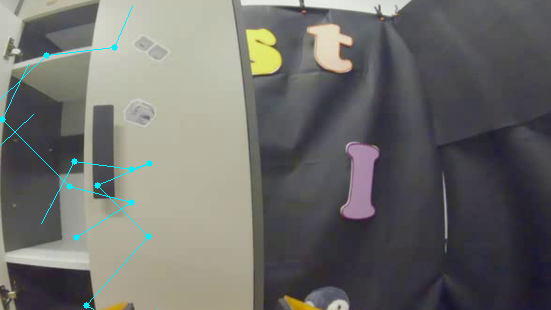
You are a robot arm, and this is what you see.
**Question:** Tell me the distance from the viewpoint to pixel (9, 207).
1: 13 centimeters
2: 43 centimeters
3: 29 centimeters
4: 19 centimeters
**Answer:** 2

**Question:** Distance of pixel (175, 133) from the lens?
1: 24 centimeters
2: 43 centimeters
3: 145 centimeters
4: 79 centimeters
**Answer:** 2

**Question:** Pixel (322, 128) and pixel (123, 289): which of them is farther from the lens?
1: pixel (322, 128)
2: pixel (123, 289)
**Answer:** 1

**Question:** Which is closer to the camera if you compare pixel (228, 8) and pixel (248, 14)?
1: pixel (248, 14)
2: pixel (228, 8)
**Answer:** 2

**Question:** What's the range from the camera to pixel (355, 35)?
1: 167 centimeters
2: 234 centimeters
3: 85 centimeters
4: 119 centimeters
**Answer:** 4

